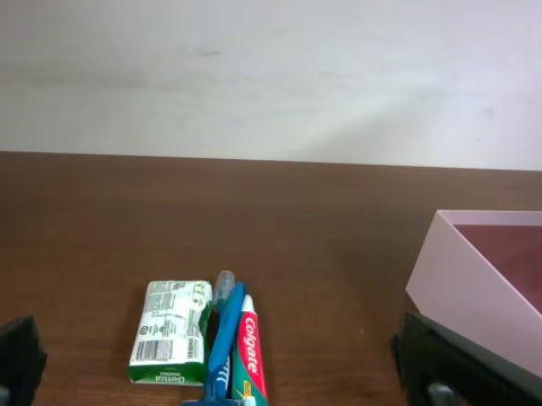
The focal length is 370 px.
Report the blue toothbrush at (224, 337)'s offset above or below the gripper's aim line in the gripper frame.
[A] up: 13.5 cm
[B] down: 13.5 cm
B
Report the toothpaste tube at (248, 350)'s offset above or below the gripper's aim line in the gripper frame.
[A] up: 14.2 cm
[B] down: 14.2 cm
B
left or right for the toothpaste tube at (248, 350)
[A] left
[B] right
B
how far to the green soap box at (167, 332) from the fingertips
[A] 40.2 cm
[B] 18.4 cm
B
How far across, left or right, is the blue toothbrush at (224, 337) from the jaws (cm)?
right: 0.1 cm
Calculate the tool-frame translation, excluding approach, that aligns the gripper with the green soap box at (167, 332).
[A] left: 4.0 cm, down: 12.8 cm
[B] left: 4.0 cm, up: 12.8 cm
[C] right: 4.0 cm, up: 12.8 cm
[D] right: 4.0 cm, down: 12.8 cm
A
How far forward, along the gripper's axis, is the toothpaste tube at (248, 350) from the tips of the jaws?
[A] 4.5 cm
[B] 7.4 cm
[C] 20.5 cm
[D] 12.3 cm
D
